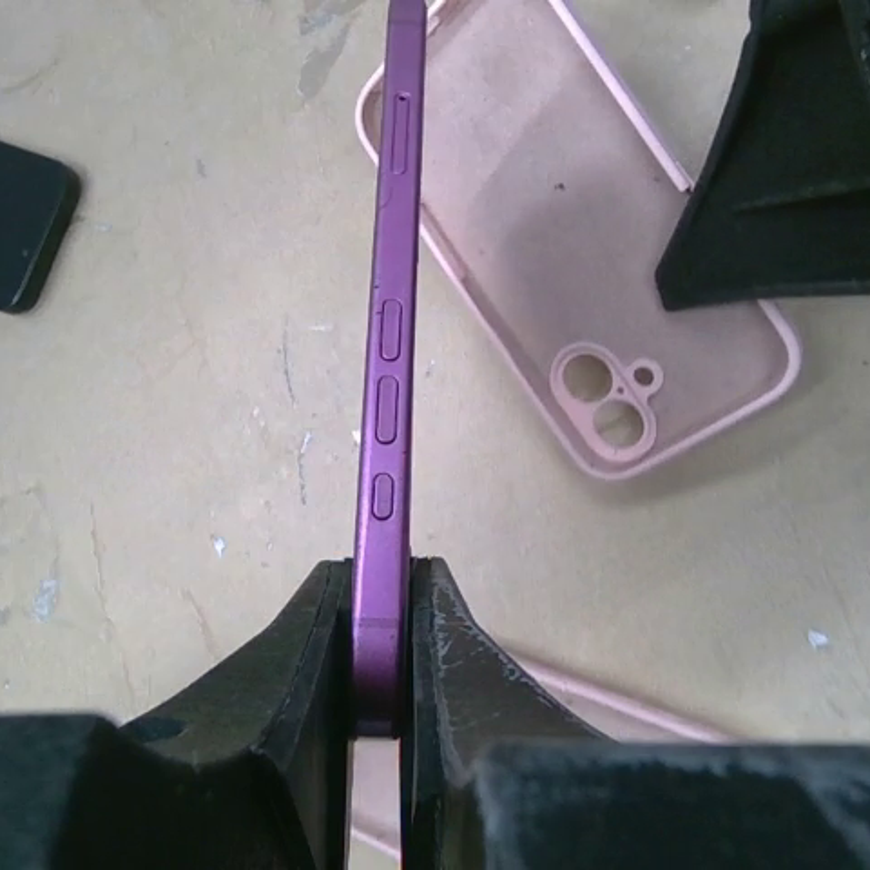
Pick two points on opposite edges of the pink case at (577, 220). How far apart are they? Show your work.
Actual size ≈ 8.1 cm
Edge pixels: (466, 297), (671, 156)
Size in the image = sqrt((671 - 466)^2 + (297 - 156)^2) = 249 px
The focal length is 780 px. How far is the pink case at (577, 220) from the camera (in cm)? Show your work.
Distance from the camera = focal length * actual size / size in the image = 780 * 8.1 / 249 = 25.4 cm
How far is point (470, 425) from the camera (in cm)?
27.5
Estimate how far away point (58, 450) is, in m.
0.331
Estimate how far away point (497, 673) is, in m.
0.088
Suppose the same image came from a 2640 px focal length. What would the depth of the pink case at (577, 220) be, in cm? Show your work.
Distance from the camera = focal length * actual size / size in the image = 2640 * 8.1 / 249 = 85.9 cm
